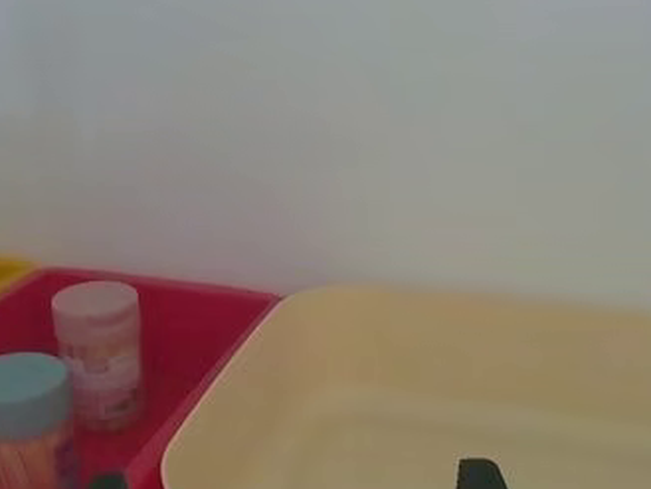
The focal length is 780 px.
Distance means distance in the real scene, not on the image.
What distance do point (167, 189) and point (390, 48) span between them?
0.549ft

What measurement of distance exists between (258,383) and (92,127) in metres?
0.213

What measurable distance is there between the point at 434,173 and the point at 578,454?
17.8cm

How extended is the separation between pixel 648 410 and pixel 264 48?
301 millimetres

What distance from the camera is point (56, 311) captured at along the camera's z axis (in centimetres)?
42.1

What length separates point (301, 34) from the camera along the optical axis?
453 millimetres

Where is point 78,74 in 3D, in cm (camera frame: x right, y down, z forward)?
(-15.8, -10.8, 49.8)

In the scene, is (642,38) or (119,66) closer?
(642,38)

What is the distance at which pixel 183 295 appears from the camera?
48.4 cm

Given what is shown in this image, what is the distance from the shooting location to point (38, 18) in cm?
49.3

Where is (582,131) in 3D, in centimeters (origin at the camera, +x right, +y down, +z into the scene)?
(13.6, -5.9, 43.1)

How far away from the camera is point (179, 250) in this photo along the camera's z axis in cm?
51.7

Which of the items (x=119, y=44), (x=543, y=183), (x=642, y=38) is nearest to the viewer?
(x=642, y=38)

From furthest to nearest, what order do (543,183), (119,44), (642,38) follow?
(119,44)
(543,183)
(642,38)

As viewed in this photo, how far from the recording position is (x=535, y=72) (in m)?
0.428

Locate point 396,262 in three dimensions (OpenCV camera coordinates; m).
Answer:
(0.042, 0.012, 0.479)

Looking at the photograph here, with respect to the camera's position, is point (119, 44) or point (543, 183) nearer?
point (543, 183)

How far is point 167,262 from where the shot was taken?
521 mm

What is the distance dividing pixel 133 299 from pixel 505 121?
0.745 feet

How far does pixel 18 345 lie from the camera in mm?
475

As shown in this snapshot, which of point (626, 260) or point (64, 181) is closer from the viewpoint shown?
point (626, 260)

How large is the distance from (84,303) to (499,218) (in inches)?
9.48

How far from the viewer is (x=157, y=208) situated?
512 mm
